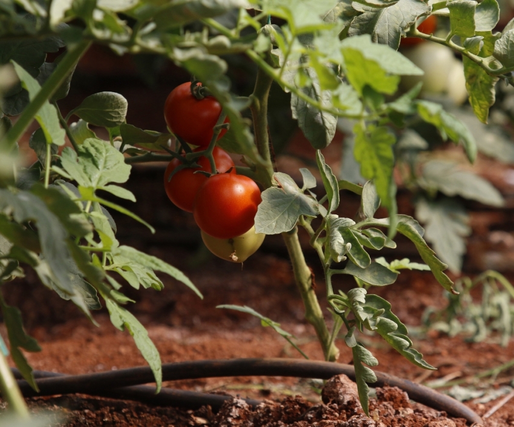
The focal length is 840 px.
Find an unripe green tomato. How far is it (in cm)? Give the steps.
Position in the image: (234, 245)
Endpoints: (207, 247), (262, 243)
Size in the image = sqrt((262 - 207)^2 + (247 - 243)^2) = 55 px
Real size ≈ 4.9 cm
Depth = focal length * real size / size in the image = 840 * 4.9 / 55 = 74.8 cm
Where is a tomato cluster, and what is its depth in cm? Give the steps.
Position in the image: (214, 191)
Endpoints: (176, 88), (241, 261)
Size in the image = sqrt((241 - 176)^2 + (261 - 88)^2) = 185 px
Real size ≈ 16.1 cm
Depth = focal length * real size / size in the image = 840 * 16.1 / 185 = 73.1 cm
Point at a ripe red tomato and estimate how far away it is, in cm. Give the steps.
Position in the image: (191, 179)
Endpoints: (167, 196), (227, 152)
Size in the image = sqrt((227 - 167)^2 + (196 - 152)^2) = 74 px
Real size ≈ 6.6 cm
Depth = focal length * real size / size in the image = 840 * 6.6 / 74 = 74.9 cm
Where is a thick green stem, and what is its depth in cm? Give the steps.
Position in the image: (309, 295)
Endpoints: (288, 232), (331, 360)
Size in the image = sqrt((331 - 288)^2 + (360 - 232)^2) = 135 px
Real size ≈ 13.0 cm
Depth = focal length * real size / size in the image = 840 * 13.0 / 135 = 80.9 cm
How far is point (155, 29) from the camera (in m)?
0.543
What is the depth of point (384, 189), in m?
0.531
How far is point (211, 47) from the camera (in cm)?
54.7
